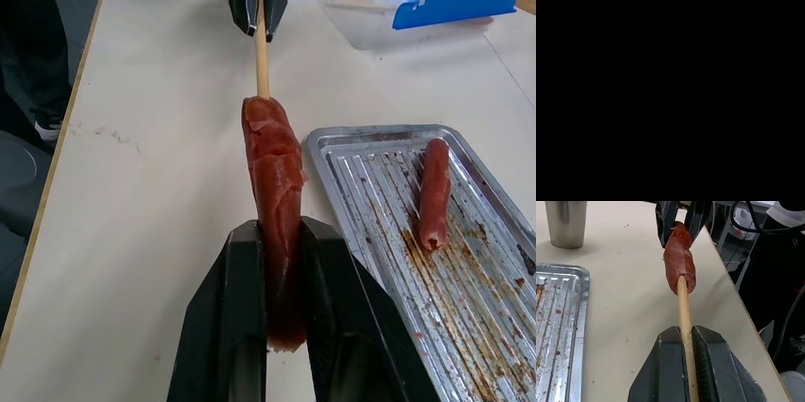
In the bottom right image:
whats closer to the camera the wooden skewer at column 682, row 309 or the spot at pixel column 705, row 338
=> spot at pixel column 705, row 338
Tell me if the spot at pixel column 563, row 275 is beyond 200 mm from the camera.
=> Yes
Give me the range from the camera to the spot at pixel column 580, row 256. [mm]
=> 375
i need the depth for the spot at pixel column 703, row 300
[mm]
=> 345
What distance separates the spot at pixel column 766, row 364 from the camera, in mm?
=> 272
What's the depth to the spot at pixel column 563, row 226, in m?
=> 0.369
